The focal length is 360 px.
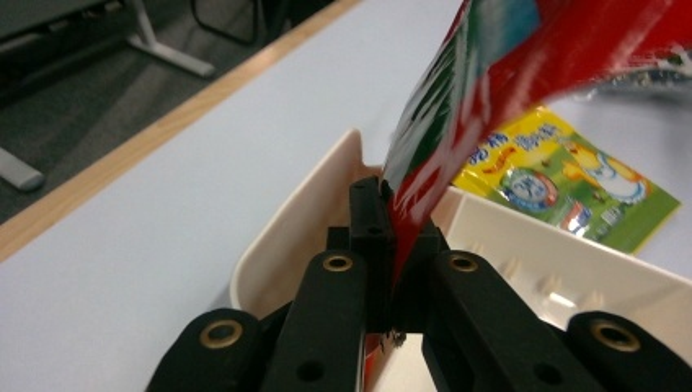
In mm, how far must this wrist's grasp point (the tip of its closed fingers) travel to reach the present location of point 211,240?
174

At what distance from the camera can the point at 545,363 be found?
0.049 meters

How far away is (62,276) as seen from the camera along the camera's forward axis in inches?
8.96

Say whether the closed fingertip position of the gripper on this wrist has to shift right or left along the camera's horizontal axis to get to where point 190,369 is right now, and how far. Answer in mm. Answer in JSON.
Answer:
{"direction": "left", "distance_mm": 32}

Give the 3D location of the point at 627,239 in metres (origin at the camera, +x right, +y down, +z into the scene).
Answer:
(0.198, 0.030, 0.247)

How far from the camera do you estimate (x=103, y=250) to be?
0.791ft

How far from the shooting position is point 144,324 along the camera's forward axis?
211mm

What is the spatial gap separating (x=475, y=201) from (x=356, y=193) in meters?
0.137

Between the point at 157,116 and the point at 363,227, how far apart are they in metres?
1.429

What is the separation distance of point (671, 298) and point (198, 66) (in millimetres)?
1613

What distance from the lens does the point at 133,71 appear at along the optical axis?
4.828 ft

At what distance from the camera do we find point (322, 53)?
427mm

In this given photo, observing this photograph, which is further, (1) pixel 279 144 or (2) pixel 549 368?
(1) pixel 279 144

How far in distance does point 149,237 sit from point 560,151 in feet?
1.085

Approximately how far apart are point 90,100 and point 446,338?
65.33 inches

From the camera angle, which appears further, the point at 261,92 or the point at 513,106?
the point at 261,92

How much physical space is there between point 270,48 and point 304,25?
0.257ft

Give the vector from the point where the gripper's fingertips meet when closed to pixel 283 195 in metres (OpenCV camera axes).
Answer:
(-0.059, -0.008, 0.167)

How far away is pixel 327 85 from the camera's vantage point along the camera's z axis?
0.383m

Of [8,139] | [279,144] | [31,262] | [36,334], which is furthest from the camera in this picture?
[8,139]

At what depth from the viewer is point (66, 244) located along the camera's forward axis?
24.4 centimetres

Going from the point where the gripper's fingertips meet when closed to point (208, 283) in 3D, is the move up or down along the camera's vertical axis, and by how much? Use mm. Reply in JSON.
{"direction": "down", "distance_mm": 49}

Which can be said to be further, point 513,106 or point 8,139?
point 8,139

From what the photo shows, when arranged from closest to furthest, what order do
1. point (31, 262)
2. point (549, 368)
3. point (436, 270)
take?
point (549, 368) < point (436, 270) < point (31, 262)

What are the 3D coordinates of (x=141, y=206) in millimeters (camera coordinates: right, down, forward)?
(-155, 8, 267)

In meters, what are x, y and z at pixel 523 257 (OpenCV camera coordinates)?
(0.113, 0.039, 0.226)

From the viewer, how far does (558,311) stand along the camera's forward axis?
0.728 ft
